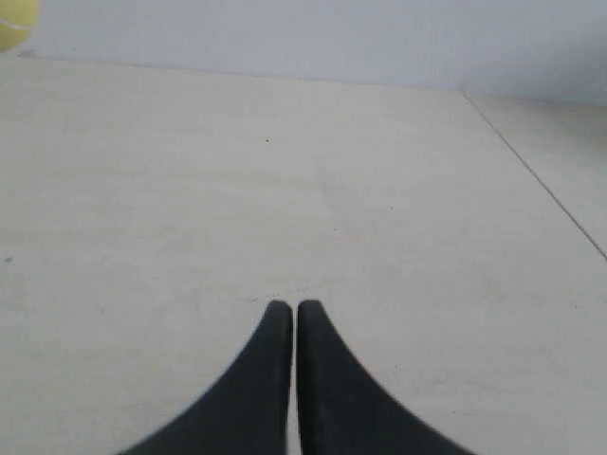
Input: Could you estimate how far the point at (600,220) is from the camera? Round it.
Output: Roughly 48cm
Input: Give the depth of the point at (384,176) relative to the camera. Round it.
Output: Roughly 49cm
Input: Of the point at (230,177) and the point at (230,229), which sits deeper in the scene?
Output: The point at (230,177)
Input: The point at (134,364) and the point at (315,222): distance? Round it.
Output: Roughly 19cm
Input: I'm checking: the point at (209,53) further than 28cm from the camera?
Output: Yes
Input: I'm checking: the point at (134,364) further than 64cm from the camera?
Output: No
